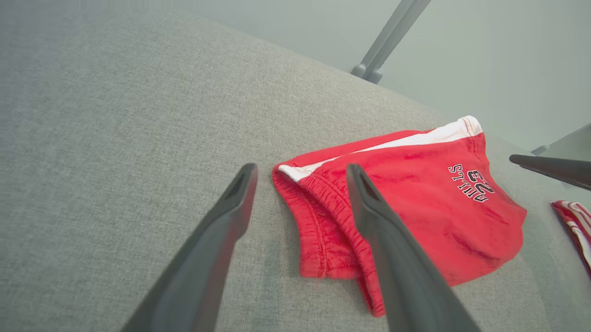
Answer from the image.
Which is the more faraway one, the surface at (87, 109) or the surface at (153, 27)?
surface at (153, 27)
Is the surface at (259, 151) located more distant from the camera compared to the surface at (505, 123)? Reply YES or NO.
NO.
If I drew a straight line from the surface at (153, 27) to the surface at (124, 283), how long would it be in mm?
254
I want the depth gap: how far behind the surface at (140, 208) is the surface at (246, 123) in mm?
66
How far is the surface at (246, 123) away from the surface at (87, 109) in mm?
125
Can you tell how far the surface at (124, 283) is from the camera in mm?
128
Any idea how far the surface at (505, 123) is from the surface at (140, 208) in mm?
1126
